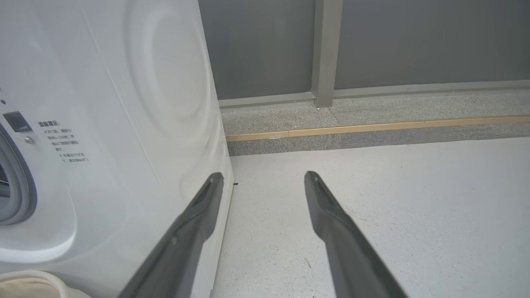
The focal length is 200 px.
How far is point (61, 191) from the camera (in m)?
0.250
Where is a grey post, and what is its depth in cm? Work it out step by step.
Position in the image: (328, 34)
Endpoints: (313, 52), (337, 54)
Size in the image = √((337 - 313)² + (54 - 52)²) = 24 px
True size ≈ 10.6 cm
Distance = focal length × true size / size in the image = 200 × 10.6 / 24 = 88.3 cm
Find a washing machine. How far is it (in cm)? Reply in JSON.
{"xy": [113, 142], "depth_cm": 21.0}
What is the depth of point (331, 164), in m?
0.850
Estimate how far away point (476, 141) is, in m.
0.878
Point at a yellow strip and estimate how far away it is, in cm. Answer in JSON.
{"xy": [304, 133], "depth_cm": 89.7}
